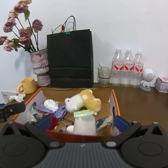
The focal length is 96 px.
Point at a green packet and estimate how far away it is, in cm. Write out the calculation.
Pixel: (83, 112)
Endpoints: (73, 115), (93, 111)
Size in pixels = √((93 − 73)² + (115 − 111)²) = 20 px
Physical size ≈ 6.7 cm
Distance from the camera = focal length × physical size / size in pixels = 96 × 6.7 / 20 = 32.2 cm
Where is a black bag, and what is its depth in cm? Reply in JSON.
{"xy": [70, 58], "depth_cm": 48.5}
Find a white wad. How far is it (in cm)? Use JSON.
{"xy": [51, 103], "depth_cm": 35.4}
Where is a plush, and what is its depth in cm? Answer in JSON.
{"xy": [83, 101], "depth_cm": 36.0}
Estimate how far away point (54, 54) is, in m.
0.490
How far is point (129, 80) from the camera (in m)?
0.537
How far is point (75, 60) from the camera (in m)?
0.483
